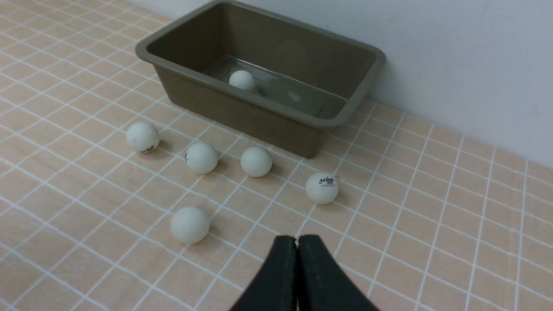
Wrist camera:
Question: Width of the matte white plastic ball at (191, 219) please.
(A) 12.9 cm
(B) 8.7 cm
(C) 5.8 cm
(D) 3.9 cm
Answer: D

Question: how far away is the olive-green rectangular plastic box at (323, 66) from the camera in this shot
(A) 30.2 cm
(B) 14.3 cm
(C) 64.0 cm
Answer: C

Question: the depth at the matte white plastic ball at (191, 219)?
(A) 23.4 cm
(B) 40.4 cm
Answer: B

